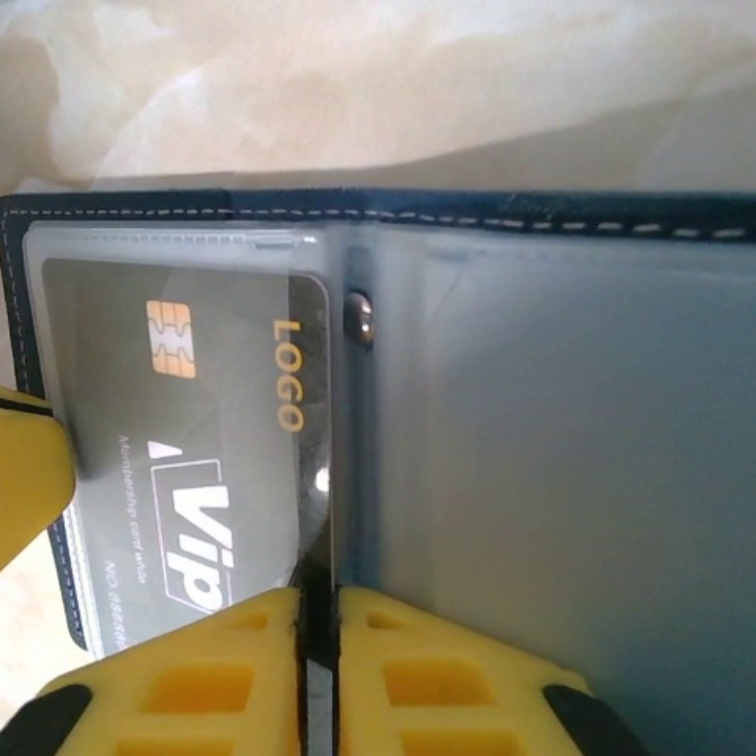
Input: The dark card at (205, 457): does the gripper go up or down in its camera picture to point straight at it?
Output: up
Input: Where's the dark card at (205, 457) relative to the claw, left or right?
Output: left
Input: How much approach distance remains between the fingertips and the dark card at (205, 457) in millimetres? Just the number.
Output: 11
